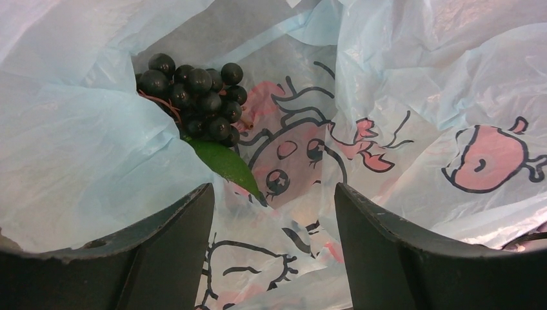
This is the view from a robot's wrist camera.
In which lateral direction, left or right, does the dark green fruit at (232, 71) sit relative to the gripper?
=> Left
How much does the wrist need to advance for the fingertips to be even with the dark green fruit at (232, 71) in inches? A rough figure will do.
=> 5 inches
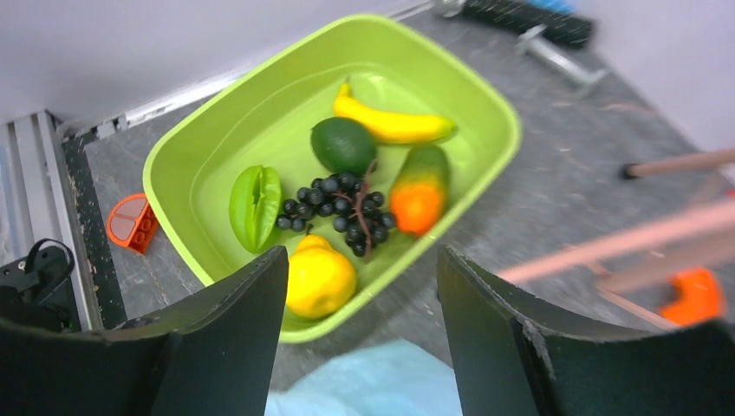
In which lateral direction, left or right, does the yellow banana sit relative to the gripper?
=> Right
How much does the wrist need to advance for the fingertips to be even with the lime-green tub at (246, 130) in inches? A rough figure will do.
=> 11 inches
